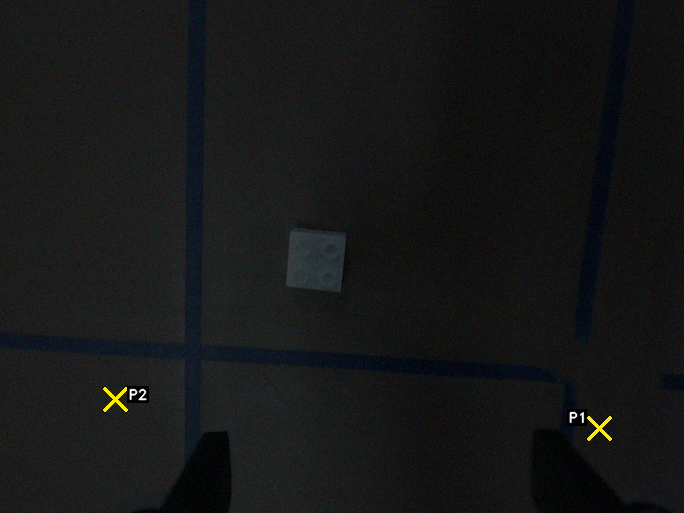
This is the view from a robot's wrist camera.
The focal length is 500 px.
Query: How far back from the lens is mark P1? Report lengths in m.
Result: 0.320m
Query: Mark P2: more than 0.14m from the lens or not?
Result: yep
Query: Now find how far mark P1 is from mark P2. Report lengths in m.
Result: 0.312m
